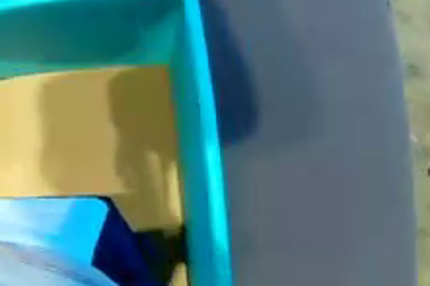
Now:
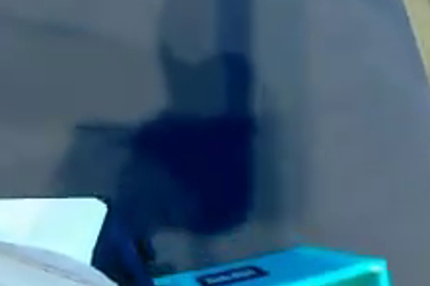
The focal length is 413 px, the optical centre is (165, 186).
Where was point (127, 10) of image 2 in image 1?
out of view
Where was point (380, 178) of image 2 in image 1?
out of view
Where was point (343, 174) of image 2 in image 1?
out of view
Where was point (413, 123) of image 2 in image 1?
out of view
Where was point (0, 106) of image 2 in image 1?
out of view
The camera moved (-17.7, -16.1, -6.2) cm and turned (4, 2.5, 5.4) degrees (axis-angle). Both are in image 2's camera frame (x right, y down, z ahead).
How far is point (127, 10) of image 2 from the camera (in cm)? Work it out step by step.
In image 1: out of view, so can't triangulate
Depth by eye: about 42.5 cm
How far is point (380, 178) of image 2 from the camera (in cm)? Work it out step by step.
In image 1: out of view, so can't triangulate
Depth by eye: about 43.9 cm
